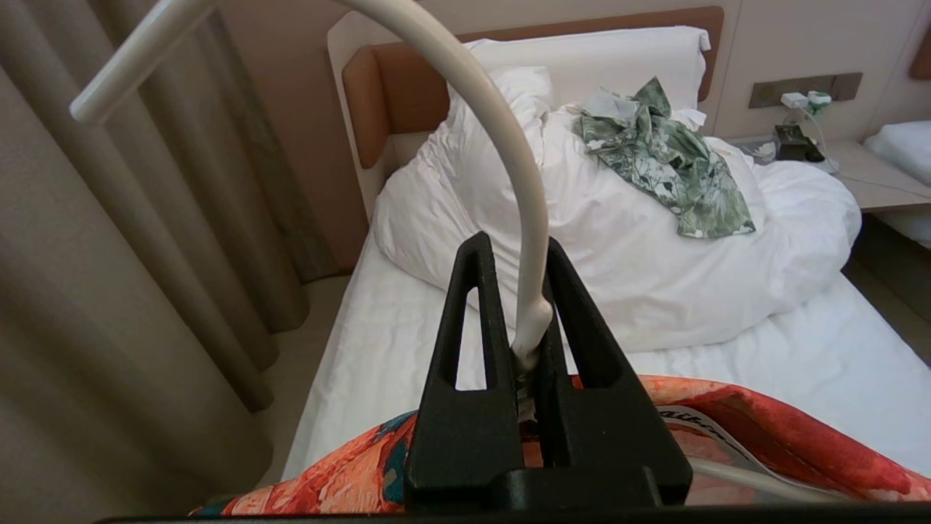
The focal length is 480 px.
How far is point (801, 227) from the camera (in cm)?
104.2
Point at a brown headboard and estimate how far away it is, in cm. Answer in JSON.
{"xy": [396, 86], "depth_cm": 154.6}
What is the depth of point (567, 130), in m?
1.013
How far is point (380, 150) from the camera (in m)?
1.547
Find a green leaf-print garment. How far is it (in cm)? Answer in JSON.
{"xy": [657, 153], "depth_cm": 93.5}
